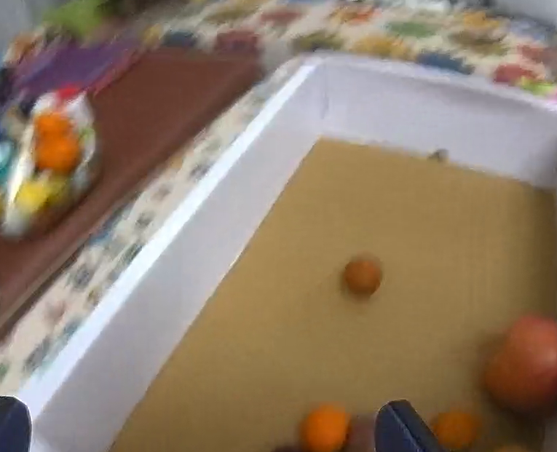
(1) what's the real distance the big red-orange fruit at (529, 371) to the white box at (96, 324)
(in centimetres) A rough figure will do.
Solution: 28
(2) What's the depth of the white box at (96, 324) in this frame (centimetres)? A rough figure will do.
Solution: 25
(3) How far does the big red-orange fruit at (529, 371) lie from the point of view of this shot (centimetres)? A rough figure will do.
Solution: 25
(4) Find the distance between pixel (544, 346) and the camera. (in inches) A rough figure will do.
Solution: 10
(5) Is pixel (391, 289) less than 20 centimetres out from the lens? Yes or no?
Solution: No
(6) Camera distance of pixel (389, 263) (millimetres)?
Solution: 391
